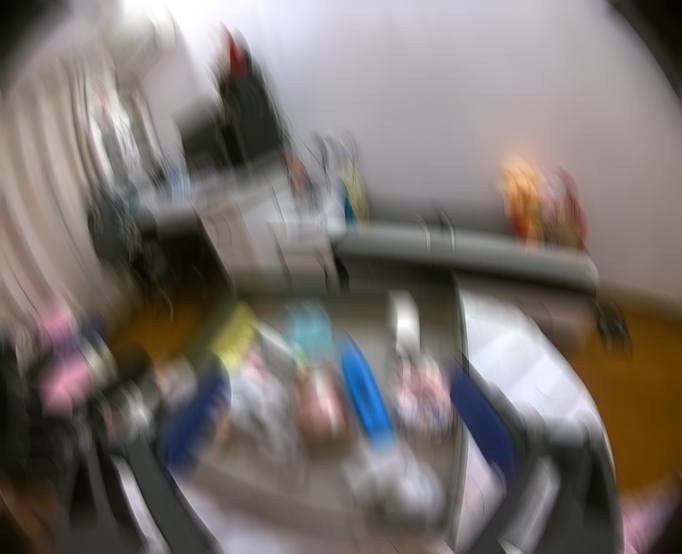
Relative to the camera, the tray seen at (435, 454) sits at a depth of 18 centimetres.
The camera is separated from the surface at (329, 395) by 20 centimetres.
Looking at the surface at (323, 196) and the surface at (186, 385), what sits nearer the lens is the surface at (186, 385).
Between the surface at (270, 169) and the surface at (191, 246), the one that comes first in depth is the surface at (270, 169).
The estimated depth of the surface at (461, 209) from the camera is 114 centimetres.
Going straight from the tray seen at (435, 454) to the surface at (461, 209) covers 123 centimetres.
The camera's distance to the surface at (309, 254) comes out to 125 centimetres.
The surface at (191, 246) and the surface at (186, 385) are 183 centimetres apart.
